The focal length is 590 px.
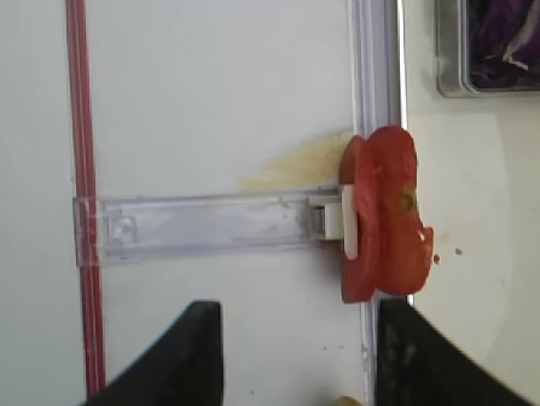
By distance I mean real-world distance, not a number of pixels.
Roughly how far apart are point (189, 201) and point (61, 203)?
71 mm

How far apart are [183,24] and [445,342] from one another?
294 mm

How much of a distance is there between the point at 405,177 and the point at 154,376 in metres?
0.240

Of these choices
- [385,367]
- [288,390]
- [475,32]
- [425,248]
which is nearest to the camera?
[385,367]

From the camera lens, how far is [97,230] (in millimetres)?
346

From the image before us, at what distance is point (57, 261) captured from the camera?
344 mm

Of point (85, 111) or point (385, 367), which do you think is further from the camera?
point (85, 111)

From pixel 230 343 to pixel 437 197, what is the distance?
157 mm

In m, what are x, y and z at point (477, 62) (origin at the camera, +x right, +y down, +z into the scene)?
(0.120, -0.082, 0.340)

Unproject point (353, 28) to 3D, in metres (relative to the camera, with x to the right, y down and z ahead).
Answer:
(0.051, -0.106, 0.359)

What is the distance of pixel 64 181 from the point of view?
13.51 inches

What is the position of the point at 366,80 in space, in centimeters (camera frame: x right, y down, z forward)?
(5.9, -7.5, 36.1)

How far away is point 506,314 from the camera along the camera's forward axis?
375 millimetres

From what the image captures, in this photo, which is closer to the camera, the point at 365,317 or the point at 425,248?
the point at 425,248

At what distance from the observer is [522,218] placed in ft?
1.226

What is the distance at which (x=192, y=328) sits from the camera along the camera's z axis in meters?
0.102

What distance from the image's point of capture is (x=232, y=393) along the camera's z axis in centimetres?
35.8

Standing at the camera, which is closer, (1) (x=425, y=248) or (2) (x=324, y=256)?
(1) (x=425, y=248)

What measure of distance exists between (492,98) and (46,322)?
29.9cm

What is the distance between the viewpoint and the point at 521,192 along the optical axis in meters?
0.373

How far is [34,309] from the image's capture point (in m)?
0.344

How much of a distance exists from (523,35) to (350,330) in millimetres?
200

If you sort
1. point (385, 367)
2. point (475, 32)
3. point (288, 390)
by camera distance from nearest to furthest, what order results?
1. point (385, 367)
2. point (475, 32)
3. point (288, 390)
